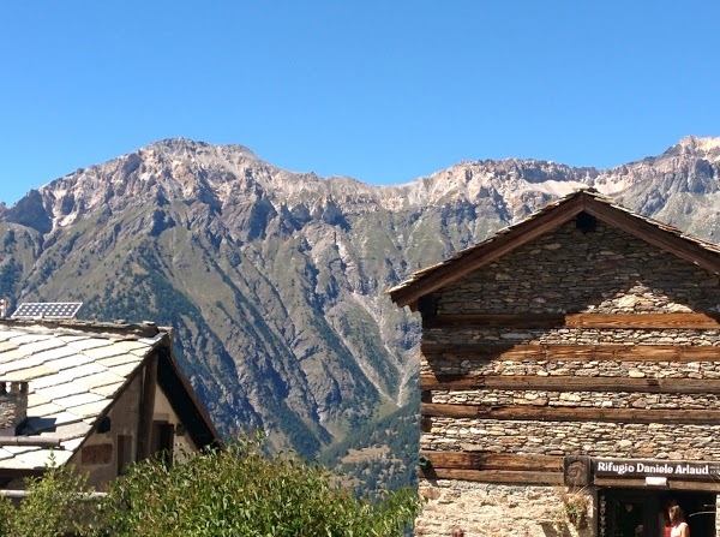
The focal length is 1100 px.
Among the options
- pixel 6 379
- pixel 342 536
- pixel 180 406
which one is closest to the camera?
pixel 342 536

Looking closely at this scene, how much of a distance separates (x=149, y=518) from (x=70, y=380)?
542 centimetres

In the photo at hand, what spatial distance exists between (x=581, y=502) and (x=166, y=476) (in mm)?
8746

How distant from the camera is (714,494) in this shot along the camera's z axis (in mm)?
22141

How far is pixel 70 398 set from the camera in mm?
21156

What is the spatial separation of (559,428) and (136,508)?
9237mm

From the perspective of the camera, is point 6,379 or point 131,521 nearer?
point 131,521

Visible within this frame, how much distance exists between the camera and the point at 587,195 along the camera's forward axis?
2291cm

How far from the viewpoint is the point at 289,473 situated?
56.6ft

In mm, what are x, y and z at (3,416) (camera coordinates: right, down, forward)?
(-6292, 2601, 19344)

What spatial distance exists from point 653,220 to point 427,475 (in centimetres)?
714

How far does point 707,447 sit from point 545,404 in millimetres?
3316

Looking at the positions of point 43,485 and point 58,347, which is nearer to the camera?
point 43,485

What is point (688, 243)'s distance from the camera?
22.0 m

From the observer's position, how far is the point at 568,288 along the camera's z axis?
2312 cm

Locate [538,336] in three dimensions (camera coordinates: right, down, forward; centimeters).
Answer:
(376, 144, 2317)

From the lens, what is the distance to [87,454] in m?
21.0

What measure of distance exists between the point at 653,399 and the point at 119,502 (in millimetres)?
10773

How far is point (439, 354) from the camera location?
2375cm

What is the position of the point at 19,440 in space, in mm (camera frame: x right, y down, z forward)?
(-5908, 2980, 19062)

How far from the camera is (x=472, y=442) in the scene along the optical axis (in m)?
23.3

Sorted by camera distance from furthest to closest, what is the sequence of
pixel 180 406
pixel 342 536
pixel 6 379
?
1. pixel 180 406
2. pixel 6 379
3. pixel 342 536
